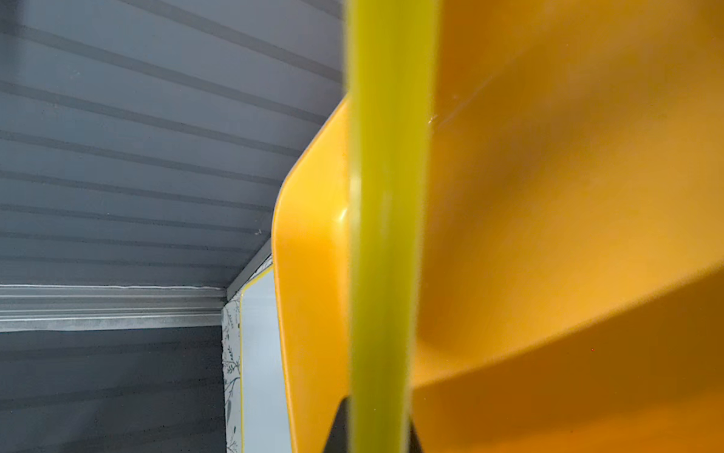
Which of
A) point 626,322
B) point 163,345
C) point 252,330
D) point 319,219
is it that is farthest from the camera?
point 163,345

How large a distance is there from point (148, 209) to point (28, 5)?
243 mm

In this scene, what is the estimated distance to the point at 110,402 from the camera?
58.0cm

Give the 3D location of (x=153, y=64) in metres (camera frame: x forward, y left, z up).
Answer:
(0.321, 0.165, 0.120)

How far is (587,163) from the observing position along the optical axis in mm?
217

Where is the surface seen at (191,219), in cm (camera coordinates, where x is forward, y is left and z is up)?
(51.2, 20.9, 1.0)

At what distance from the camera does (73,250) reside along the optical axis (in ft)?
1.702

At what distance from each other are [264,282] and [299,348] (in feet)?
0.790

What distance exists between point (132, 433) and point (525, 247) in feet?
1.886

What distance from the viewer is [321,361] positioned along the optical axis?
335 mm

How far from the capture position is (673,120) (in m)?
0.185

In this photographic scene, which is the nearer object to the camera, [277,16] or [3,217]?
[277,16]

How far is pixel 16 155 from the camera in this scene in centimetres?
37.4

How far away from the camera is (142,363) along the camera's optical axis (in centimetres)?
61.7

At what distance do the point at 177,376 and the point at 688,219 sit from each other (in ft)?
2.137

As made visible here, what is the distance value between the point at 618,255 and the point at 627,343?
0.039 meters

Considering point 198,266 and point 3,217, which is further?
point 198,266

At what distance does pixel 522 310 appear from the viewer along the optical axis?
0.243 m

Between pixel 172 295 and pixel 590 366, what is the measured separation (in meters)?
0.601

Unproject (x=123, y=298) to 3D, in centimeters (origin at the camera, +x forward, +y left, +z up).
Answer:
(61.6, 34.3, -9.4)

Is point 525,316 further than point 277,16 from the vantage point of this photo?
No

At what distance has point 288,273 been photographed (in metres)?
0.361

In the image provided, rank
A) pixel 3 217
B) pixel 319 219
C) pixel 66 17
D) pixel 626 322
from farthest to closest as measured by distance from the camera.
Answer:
pixel 3 217
pixel 319 219
pixel 66 17
pixel 626 322
